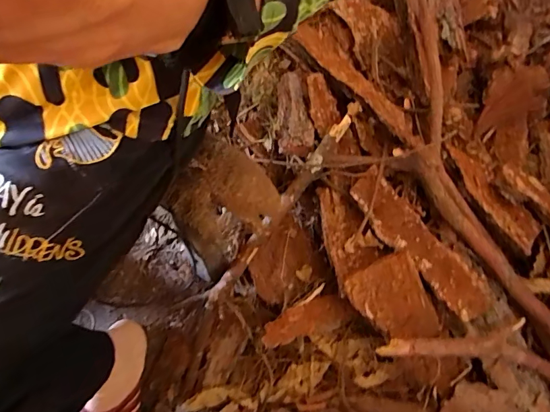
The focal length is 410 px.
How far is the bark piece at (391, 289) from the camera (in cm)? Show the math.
Edge pixels: (391, 253), (429, 337)
Real span ≈ 13.1 cm
Span in pixels = √((429 - 391)² + (337 - 253)²) = 92 px
Depth = focal length · real span / span in pixels = 410 · 13.1 / 92 = 58.4 cm
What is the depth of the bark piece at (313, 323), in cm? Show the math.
Edge pixels: (261, 339), (353, 310)
Real span ≈ 14.3 cm
Span in pixels = √((353 - 261)² + (339 - 310)²) = 96 px
Depth = focal length · real span / span in pixels = 410 · 14.3 / 96 = 61.1 cm
